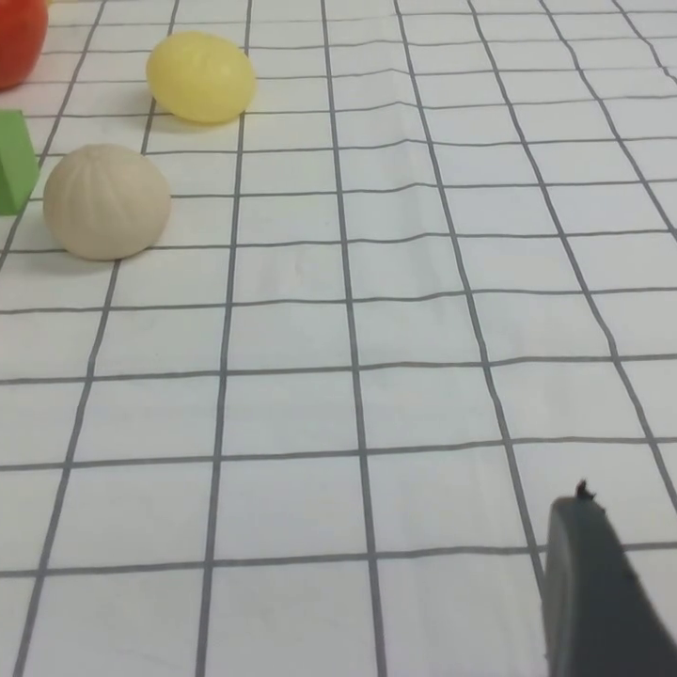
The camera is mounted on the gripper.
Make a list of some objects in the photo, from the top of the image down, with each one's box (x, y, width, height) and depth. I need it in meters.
yellow ball: [146, 31, 110, 93]; 0.426 m
beige ball: [43, 145, 128, 115]; 0.341 m

